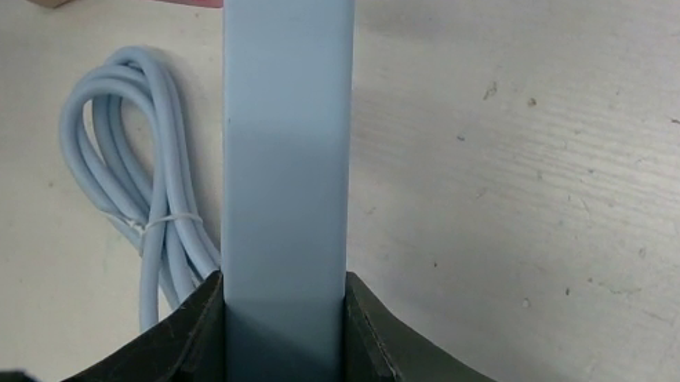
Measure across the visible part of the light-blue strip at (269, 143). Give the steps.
Real size ≈ 2.6 cm
Edges: (223, 142), (348, 145)
Apparent size = sqrt((348 - 223)^2 + (145 - 142)^2) = 125 px
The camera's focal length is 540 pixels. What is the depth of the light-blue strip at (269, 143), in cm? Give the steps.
Depth = focal length * real size / apparent size = 540 * 2.6 / 125 = 11.2 cm
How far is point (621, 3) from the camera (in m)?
0.182
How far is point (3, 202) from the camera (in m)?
0.301
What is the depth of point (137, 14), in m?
0.265
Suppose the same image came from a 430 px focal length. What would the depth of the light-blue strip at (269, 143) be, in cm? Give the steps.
Depth = focal length * real size / apparent size = 430 * 2.6 / 125 = 8.9 cm
